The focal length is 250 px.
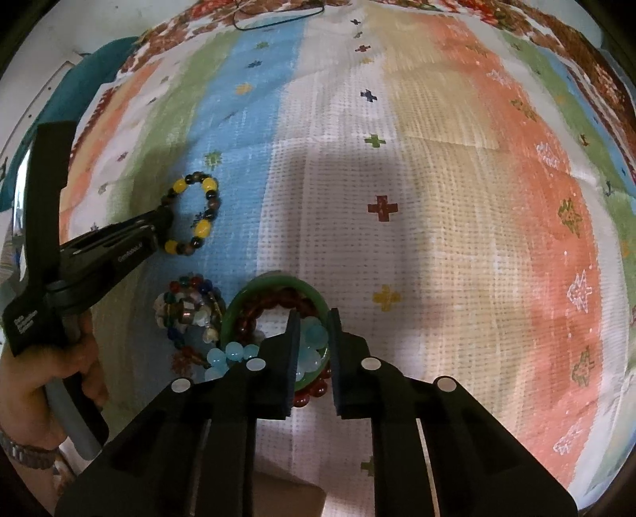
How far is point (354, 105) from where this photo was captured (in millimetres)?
182

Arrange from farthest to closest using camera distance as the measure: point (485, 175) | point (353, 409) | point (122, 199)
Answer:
point (122, 199), point (485, 175), point (353, 409)

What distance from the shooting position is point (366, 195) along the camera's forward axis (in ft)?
0.523

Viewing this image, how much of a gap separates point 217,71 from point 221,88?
59mm

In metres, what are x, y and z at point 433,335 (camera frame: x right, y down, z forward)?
(0.069, 0.045, 0.128)

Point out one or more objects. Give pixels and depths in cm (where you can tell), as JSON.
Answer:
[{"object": "striped patterned cloth", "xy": [456, 238], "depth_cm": 14.1}, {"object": "green bangle", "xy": [274, 283]}]

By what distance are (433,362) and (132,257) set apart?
0.183 metres

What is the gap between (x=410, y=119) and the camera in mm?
170

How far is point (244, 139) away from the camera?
19.3 centimetres

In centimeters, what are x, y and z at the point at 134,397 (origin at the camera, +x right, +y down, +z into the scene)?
(-16.2, 12.2, 14.5)

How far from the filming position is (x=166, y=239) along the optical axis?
0.597ft

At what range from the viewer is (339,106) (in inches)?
7.18

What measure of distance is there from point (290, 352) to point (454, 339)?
101 mm

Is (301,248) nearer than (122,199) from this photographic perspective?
Yes

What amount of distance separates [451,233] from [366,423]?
131mm

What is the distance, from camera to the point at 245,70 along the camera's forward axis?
235 millimetres

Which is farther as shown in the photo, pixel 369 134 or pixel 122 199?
pixel 122 199

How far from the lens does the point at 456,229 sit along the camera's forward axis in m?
0.142
